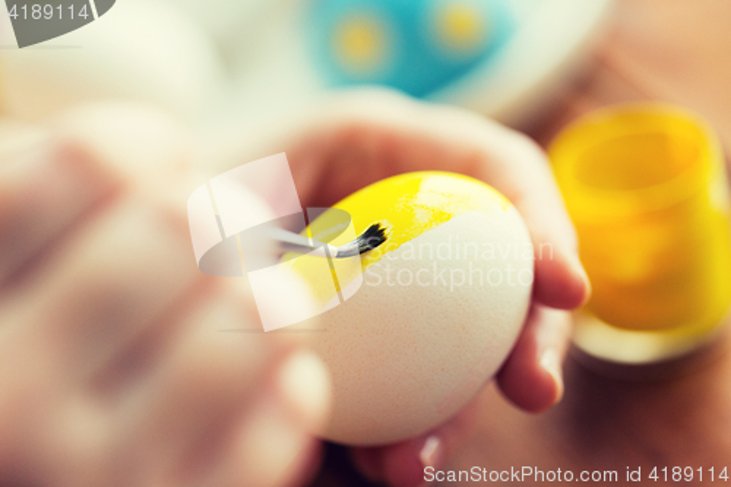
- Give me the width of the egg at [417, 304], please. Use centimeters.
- Something like 4.2 cm.
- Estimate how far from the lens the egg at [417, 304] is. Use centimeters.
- Roughly 11.8 cm.
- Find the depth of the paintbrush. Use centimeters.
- 11.1 cm from the camera.
